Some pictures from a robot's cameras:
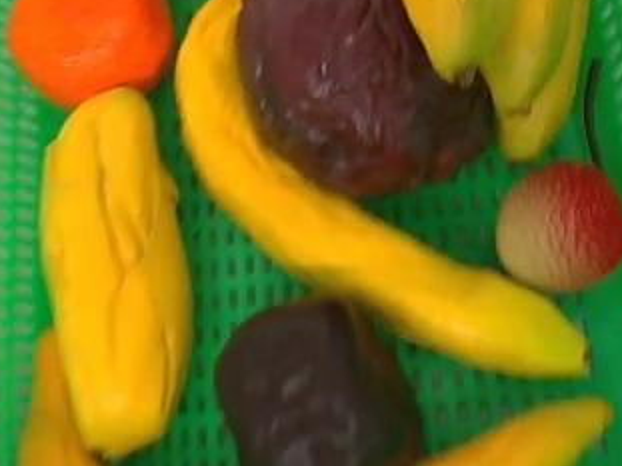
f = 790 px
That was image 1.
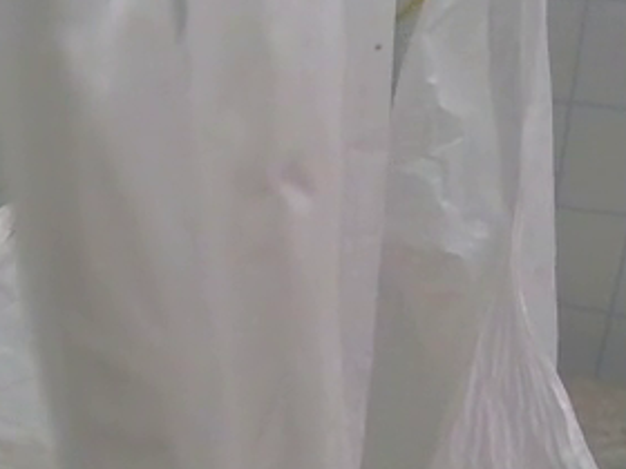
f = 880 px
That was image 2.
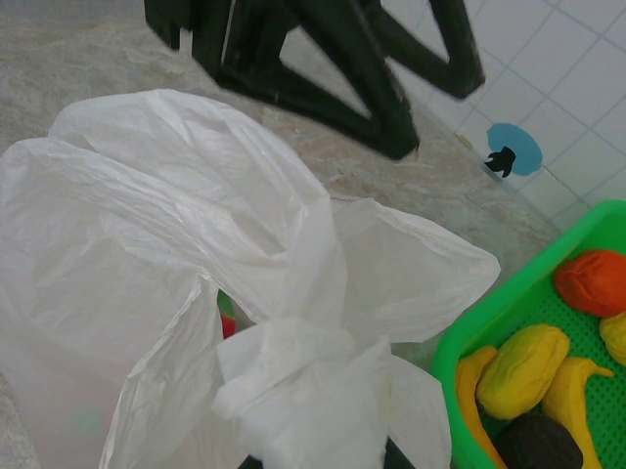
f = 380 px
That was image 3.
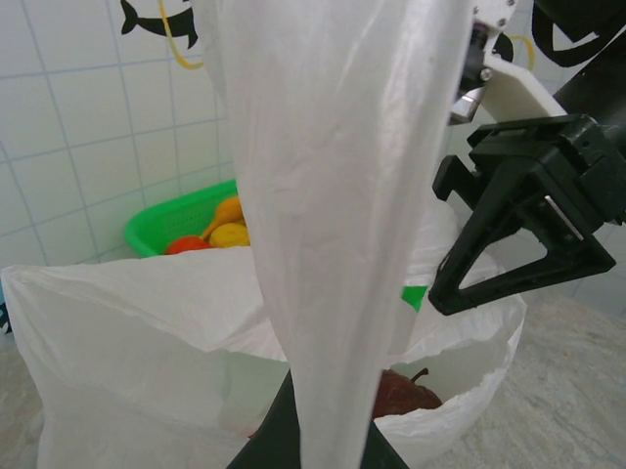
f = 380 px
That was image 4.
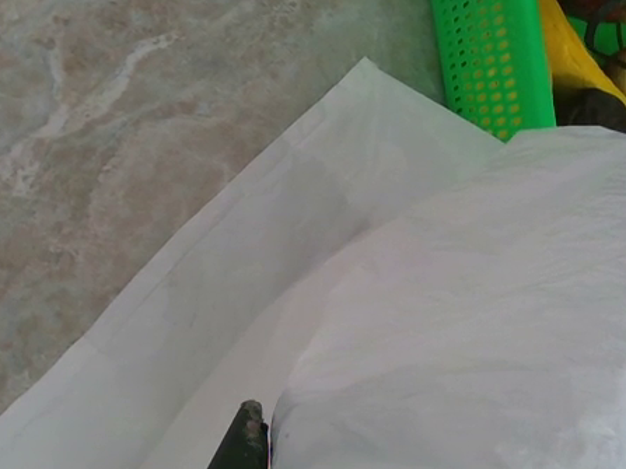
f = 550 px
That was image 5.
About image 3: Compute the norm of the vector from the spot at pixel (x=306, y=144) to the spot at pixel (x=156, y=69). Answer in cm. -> 22.4 centimetres
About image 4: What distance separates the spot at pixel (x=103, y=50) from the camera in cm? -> 44.1 centimetres
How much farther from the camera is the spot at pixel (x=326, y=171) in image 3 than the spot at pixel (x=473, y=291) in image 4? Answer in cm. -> 28.4 centimetres
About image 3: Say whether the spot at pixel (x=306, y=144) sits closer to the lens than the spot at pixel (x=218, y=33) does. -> no
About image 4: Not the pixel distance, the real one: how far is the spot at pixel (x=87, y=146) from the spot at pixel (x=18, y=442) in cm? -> 32.4 centimetres
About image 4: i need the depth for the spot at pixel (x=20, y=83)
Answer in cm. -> 39.6 centimetres
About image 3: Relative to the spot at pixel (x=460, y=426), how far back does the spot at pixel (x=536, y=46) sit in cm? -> 22.1 centimetres
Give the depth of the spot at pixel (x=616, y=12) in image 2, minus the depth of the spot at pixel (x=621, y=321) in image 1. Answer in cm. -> 45.4 centimetres
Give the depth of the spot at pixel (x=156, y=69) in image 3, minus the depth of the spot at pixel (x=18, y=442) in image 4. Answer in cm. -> 14.9 centimetres
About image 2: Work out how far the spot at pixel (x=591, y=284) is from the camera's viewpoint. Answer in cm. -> 76.5 centimetres
